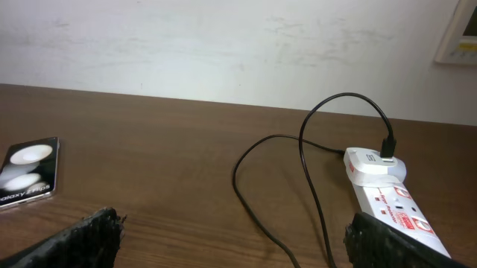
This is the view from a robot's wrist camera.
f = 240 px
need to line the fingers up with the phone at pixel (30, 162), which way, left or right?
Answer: left
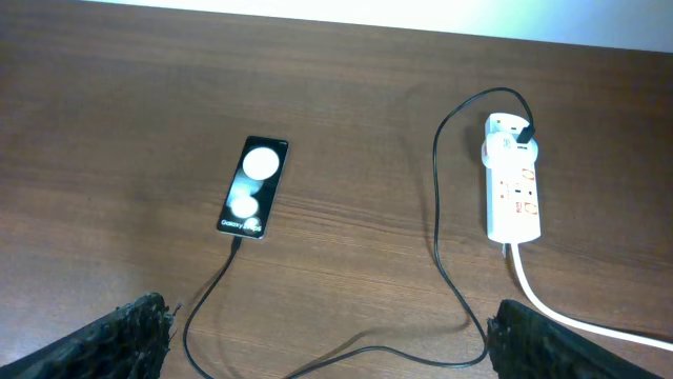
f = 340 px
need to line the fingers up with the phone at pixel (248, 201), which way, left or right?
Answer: left
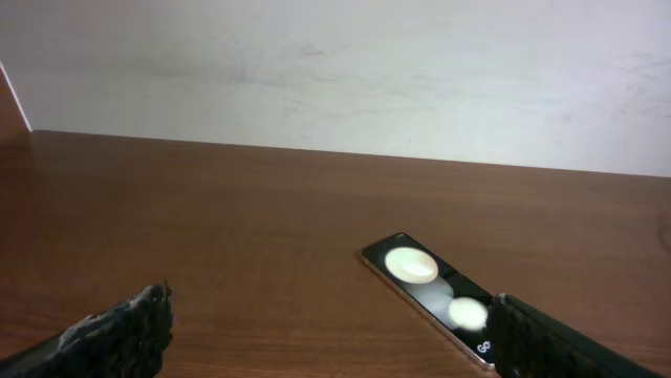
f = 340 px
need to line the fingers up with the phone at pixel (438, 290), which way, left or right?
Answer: right
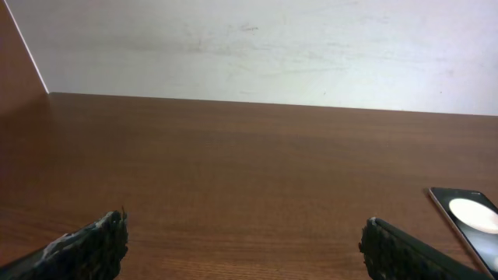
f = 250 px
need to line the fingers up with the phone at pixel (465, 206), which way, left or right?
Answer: right
